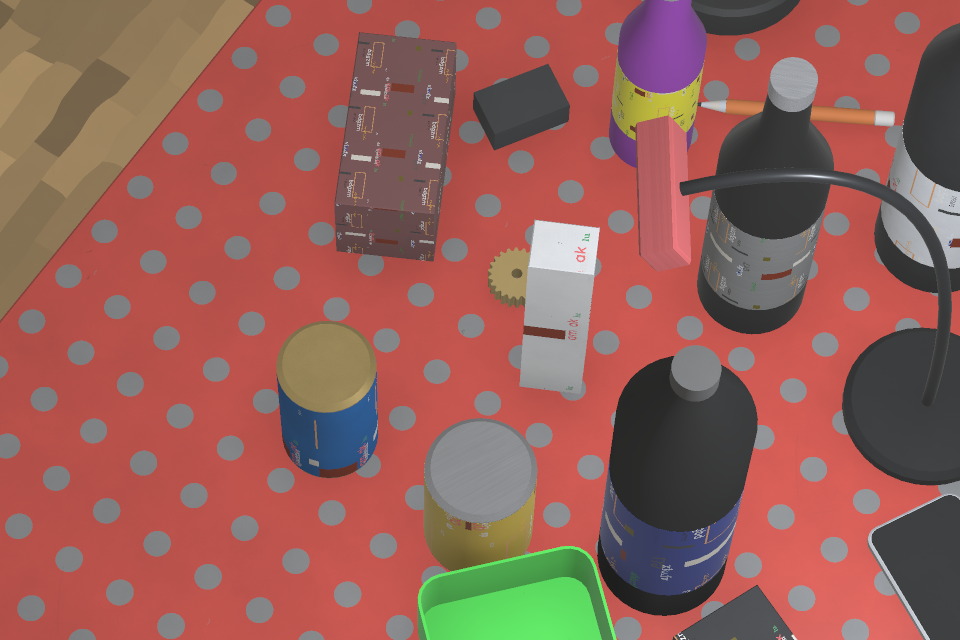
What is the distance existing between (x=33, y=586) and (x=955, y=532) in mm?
626

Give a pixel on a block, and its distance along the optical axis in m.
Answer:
(521, 107), 2.423 m

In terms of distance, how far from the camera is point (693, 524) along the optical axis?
7.016ft

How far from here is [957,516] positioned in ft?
7.593

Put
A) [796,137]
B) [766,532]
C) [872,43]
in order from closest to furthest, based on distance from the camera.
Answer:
[796,137] < [766,532] < [872,43]

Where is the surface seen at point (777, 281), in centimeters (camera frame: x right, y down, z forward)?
(20.2, -2.6, 230.4)

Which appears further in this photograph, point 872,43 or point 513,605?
point 872,43

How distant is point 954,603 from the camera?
2.288m

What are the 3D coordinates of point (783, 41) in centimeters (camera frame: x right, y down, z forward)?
(22.2, -20.4, 247.8)

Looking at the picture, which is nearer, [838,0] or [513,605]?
[513,605]

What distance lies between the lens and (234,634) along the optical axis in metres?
2.278

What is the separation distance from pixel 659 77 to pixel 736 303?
0.545 feet

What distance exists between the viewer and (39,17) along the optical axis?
3275 mm

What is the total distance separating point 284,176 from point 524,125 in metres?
0.175

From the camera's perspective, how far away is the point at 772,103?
2.136 meters

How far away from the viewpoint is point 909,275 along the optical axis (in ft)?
7.819

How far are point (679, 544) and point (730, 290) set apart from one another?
0.233m

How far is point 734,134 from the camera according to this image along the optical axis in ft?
7.272
